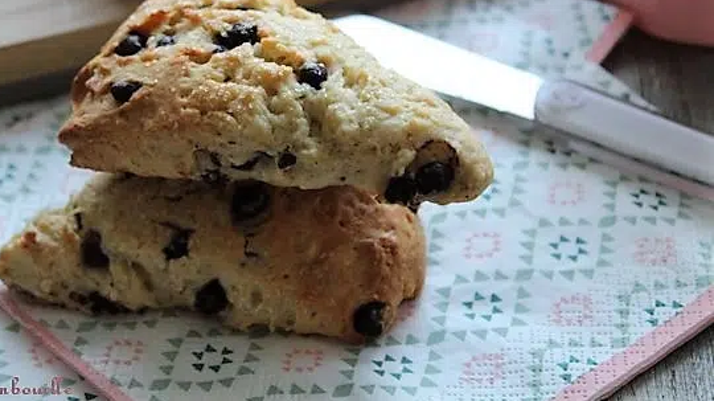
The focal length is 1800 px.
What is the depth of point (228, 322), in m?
0.42
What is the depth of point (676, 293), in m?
0.42
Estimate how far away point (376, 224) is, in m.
0.42
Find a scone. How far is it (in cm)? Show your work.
Pixel: (262, 103)
Edge pixels: (83, 68), (484, 151)
Size in the image = √((484 − 83)² + (151 − 68)²) = 409 px
Physical size ≈ 9.2 cm
Distance from the camera = focal length × physical size / size in the image = 1800 × 9.2 / 409 = 40.5 cm
